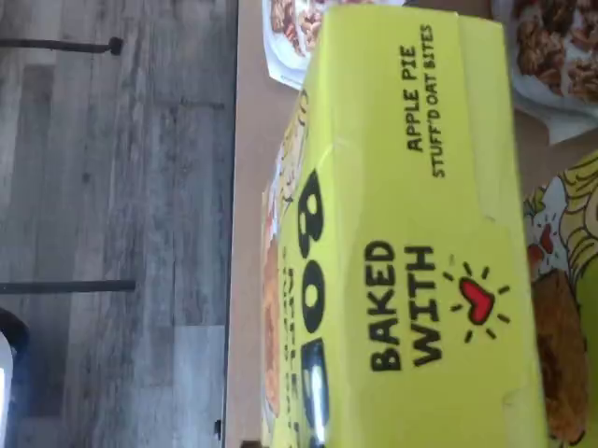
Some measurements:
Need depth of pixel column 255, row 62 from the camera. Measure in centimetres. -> About 30.9 cm.
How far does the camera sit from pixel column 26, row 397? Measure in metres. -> About 0.907 m.
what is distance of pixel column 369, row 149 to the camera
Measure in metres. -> About 0.133 m.
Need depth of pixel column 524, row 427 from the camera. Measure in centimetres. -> About 12.1 cm.
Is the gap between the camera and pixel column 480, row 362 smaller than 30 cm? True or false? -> True.
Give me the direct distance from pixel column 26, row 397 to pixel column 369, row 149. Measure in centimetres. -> About 94.5 cm.
